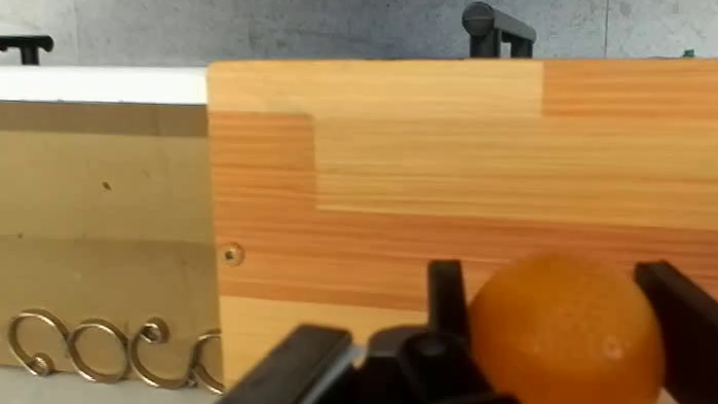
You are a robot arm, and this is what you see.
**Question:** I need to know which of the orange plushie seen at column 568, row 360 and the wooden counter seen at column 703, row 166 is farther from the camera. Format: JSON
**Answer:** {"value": "wooden counter"}

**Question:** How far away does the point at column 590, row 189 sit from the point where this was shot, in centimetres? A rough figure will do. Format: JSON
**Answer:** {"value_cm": 21}

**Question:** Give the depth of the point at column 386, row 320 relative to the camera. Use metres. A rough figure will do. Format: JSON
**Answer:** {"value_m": 0.24}

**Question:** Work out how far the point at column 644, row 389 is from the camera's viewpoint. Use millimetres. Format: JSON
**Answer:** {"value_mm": 142}

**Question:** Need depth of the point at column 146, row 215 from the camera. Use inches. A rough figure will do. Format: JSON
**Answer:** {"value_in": 15}

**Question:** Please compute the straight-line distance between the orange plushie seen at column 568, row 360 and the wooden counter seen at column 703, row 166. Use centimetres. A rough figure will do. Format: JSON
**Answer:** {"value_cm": 9}

